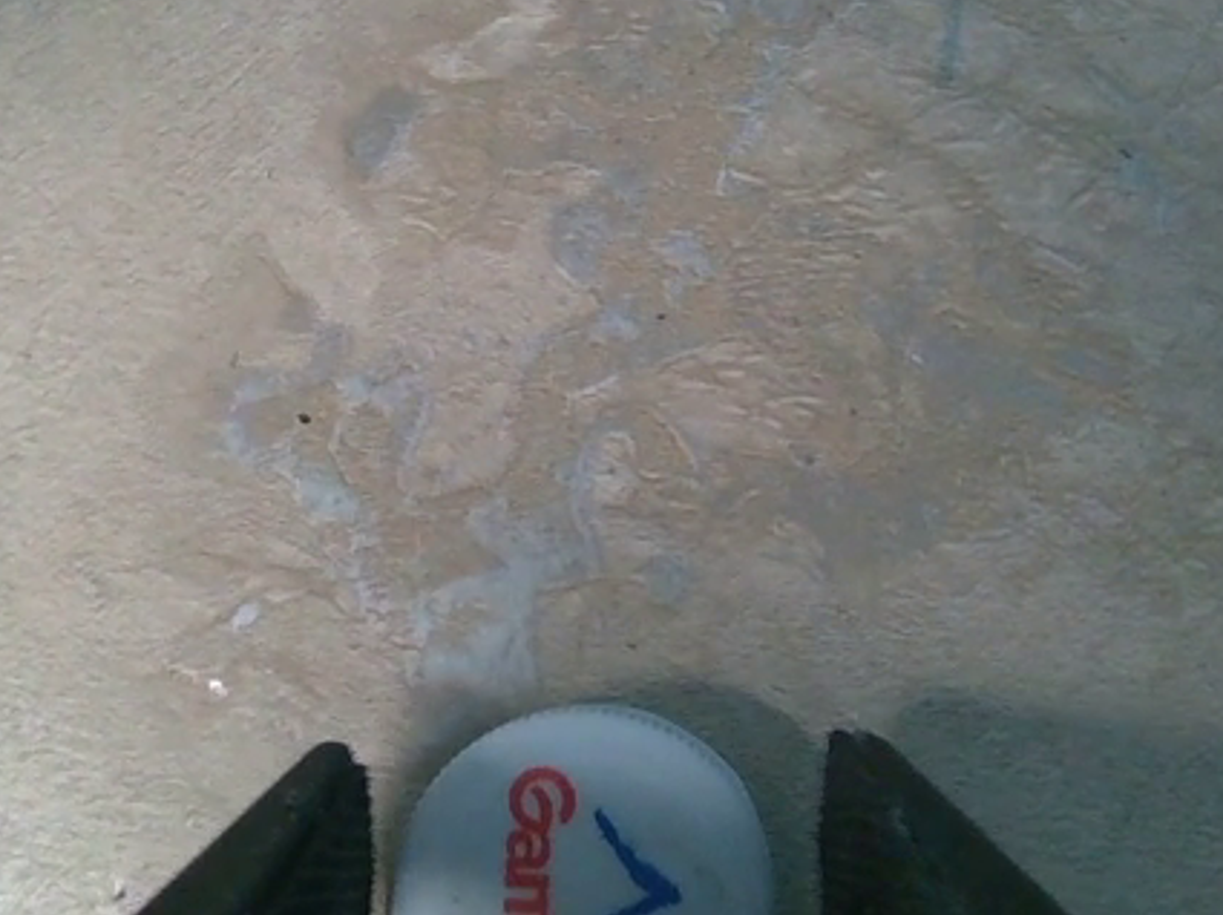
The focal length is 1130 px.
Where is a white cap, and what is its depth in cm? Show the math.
Pixel: (582, 887)
Opposite edges: (392, 907), (772, 907)
Apparent span = 772 - 392 = 380 px
Physical span ≈ 3.1 cm
Depth = focal length × physical span / apparent span = 1130 × 3.1 / 380 = 9.2 cm
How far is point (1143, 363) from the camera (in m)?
0.11
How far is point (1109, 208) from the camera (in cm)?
11.4
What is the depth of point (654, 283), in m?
0.11
